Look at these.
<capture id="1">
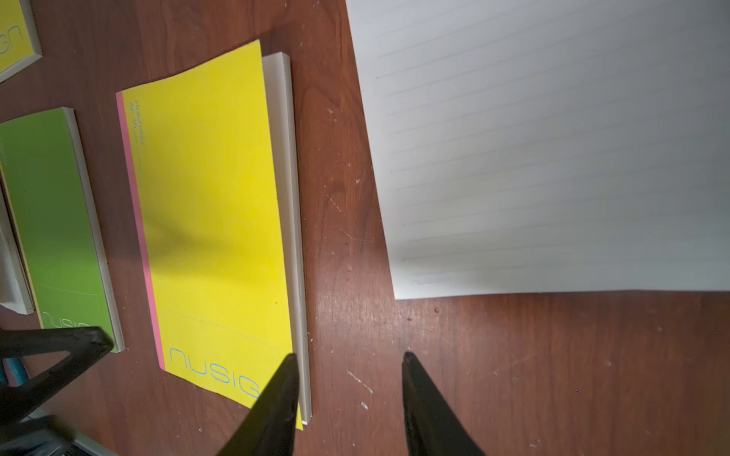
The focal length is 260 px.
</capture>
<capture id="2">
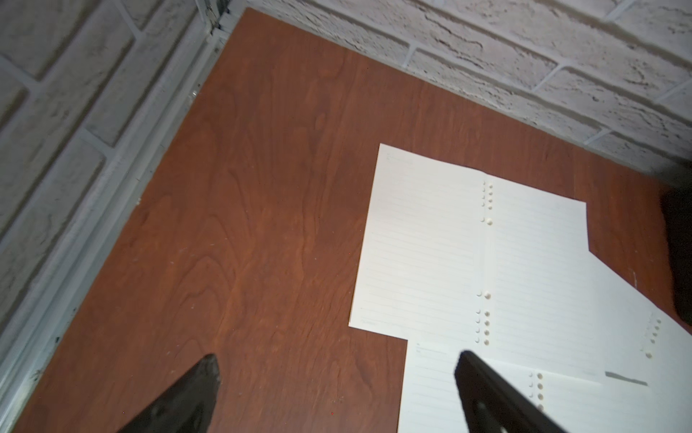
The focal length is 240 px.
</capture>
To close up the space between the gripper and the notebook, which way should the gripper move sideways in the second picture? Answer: right
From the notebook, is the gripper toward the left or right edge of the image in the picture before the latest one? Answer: right
